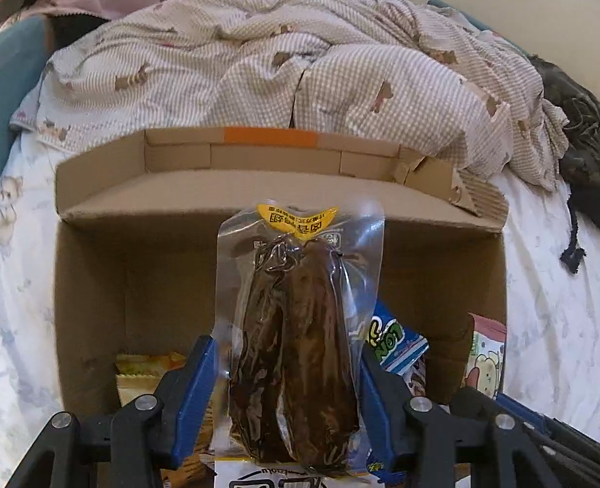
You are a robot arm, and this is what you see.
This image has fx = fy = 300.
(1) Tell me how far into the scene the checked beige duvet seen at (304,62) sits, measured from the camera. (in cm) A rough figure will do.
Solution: Approx. 38 centimeters.
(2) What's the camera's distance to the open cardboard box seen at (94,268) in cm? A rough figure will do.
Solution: Approx. 15 centimeters.
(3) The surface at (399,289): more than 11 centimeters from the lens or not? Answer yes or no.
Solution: Yes.
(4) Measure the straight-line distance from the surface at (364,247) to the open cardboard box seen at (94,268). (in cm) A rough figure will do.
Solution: Approx. 16 centimeters.
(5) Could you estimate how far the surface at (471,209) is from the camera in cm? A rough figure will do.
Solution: Approx. 21 centimeters.
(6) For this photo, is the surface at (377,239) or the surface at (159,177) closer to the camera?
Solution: The surface at (377,239).
